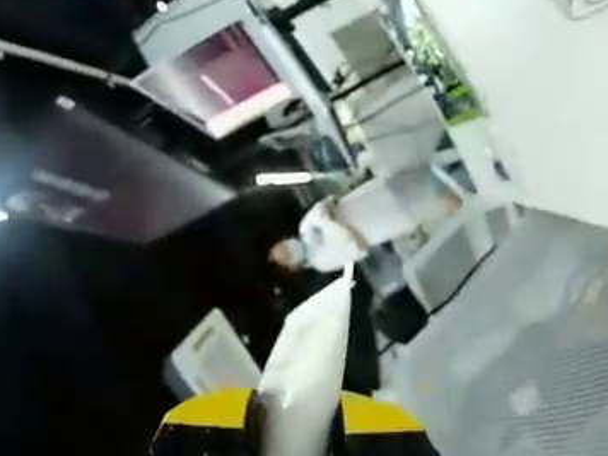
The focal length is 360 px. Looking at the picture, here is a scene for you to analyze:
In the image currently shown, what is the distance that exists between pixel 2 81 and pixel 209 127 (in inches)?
93.97

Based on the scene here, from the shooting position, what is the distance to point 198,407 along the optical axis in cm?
9.1

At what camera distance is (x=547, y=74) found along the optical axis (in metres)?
0.147

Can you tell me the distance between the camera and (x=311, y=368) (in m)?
0.100

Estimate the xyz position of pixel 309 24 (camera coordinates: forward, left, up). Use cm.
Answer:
(166.9, -4.0, 105.4)

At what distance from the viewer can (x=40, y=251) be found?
6.193 ft

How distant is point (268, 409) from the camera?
9.4 centimetres

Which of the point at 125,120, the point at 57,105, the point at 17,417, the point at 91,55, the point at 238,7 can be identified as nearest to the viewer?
the point at 57,105

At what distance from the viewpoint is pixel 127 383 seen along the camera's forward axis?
209.1 centimetres

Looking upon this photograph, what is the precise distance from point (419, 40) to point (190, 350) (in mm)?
2594

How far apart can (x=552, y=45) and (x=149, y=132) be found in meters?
0.688

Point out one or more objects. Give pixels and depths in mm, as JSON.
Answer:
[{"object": "thin white tube", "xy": [298, 432], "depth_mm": 88}]

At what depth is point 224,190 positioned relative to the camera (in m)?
0.961

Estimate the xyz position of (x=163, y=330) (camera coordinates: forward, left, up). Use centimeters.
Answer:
(262.2, 110.4, -81.1)

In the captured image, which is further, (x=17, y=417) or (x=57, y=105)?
(x=17, y=417)

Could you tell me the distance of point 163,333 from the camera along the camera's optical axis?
2600 mm

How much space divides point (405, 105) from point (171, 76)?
4.098ft

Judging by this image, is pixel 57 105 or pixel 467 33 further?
pixel 57 105
